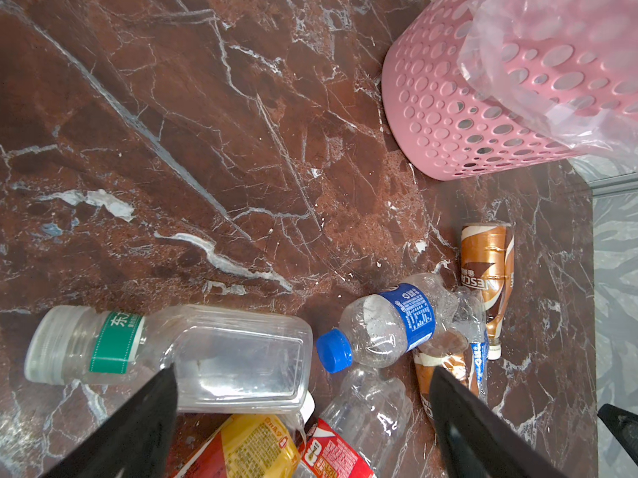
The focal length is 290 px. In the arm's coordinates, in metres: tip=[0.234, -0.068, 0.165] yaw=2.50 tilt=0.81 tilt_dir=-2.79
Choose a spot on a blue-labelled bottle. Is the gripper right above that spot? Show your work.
Blue-labelled bottle: pixel (395, 318)
Where the gripper would land: (221, 338)
Gap right in the picture ≈ 0.153 m
Gap up in the picture ≈ 0.003 m
Picture right, in the arm's axes = (cos(yaw), sin(yaw)) = (cos(2.50), sin(2.50)) = (-0.801, 0.598)
Picture up, in the arm's axes = (-sin(yaw), cos(yaw)) = (-0.598, -0.801)
Move = gap right * picture right + gap up * picture up = 0.153 * (-0.801, 0.598) + 0.003 * (-0.598, -0.801) = (-0.124, 0.089) m
Goal = tip + move = (0.234, -0.068) + (-0.124, 0.089) = (0.110, 0.021) m
Length of the move = sqrt((-0.124)^2 + 0.089^2) = 0.153 m
Lined up (within 0.02 m)? 0.153 >= 0.02, so no
